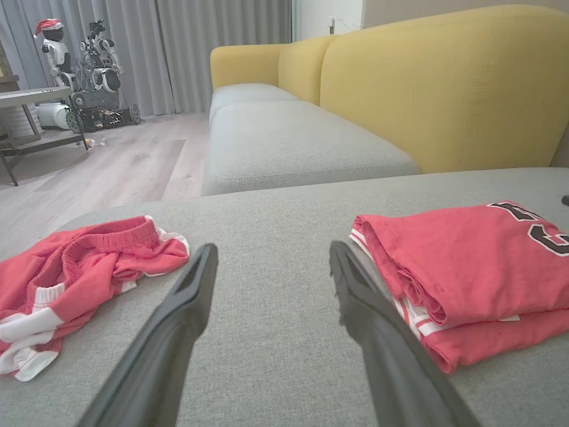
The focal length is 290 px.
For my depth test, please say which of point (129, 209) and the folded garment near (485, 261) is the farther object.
point (129, 209)
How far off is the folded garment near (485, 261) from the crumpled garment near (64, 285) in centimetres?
36.3
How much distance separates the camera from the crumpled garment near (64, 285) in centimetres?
23.3
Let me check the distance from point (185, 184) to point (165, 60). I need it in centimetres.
250.7
